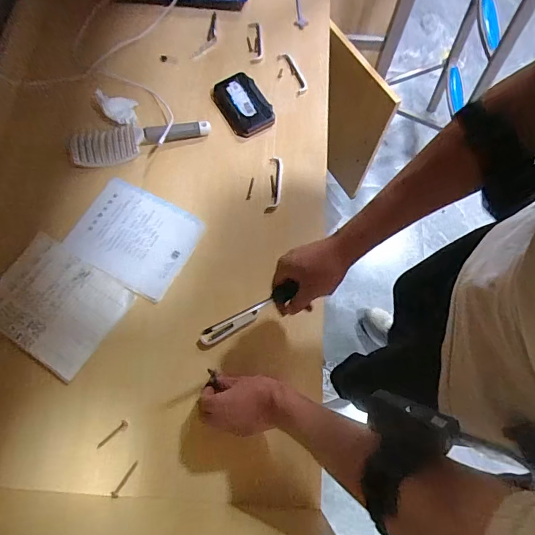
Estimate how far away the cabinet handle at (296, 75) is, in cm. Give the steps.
Edges: (283, 53), (305, 92)
Real size parallel to the image plane ≈ 8.6 cm
Apparent size = √((305 − 283)² + (92 − 53)²) = 45 px
Focal length ≈ 390 px
Distance from the camera = focal length × real size / apparent size = 390 × 8.6 / 45 = 74.5 cm
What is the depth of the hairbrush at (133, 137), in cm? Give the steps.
Edges: (69, 151), (211, 130)
Real size parallel to the image plane ≈ 25.1 cm
Apparent size = √((211 − 69)² + (151 − 130)²) = 144 px
Distance from the camera = focal length × real size / apparent size = 390 × 25.1 / 144 = 68.0 cm
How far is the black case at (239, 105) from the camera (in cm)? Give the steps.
Edges: (226, 78), (261, 131)
Real size parallel to the image plane ≈ 11.7 cm
Apparent size = √((261 − 226)² + (131 − 78)²) = 64 px
Distance from the camera = focal length × real size / apparent size = 390 × 11.7 / 64 = 71.3 cm
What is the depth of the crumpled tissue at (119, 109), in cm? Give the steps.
Edges: (95, 91), (136, 122)
Real size parallel to the image plane ≈ 9.3 cm
Apparent size = √((136 − 95)² + (122 − 91)²) = 51 px
Distance from the camera = focal length × real size / apparent size = 390 × 9.3 / 51 = 71.1 cm
